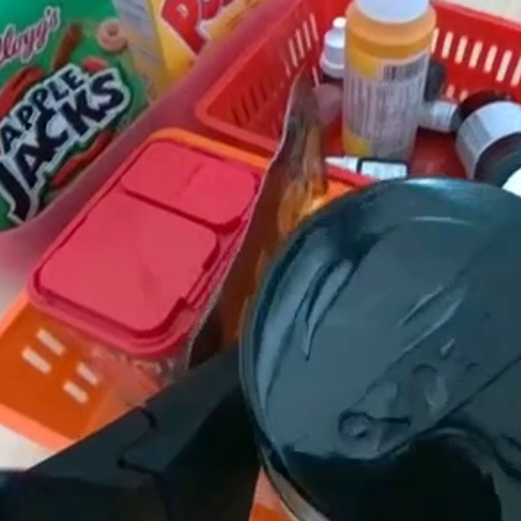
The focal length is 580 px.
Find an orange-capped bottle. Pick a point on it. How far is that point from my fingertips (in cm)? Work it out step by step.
Where the fingertips would meet: at (395, 351), depth ~ 11.0 cm
Orange-capped bottle: at (386, 40), depth ~ 21.0 cm
Ahead = object depth - fingertip depth = 21.0 - 11.0 = 10.0 cm
Right of the fingertips ~ 0.6 cm
Down from the fingertips ~ -9.6 cm
Distance = sqrt(ahead**2 + right**2 + down**2) = sqrt(10.0**2 + 0.6**2 + (-9.6)**2) = 13.9 cm
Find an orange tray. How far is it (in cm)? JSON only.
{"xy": [34, 377], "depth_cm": 17.2}
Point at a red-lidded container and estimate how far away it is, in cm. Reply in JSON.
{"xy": [150, 254], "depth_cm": 15.0}
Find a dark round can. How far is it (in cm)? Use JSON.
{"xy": [441, 361], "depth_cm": 7.2}
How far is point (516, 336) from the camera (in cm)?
7.3
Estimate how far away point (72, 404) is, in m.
0.184
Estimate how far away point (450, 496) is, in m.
0.065
